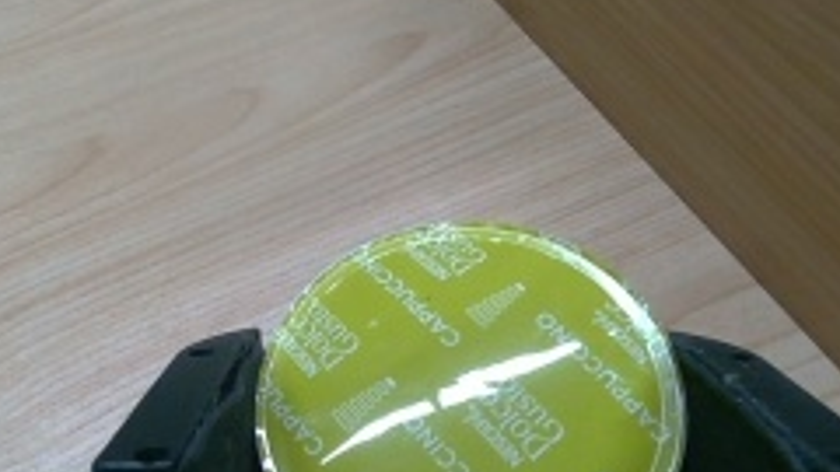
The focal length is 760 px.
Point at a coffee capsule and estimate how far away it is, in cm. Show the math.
Location: (474, 410)
Endpoints: (257, 417), (680, 417)
Size in pixels = 680 - 257 = 423 px
Real size: about 4.6 cm
Depth = focal length * real size / size in pixels = 760 * 4.6 / 423 = 8.3 cm
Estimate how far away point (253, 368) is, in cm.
8.8
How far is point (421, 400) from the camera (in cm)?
8.3
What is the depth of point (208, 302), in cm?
16.8
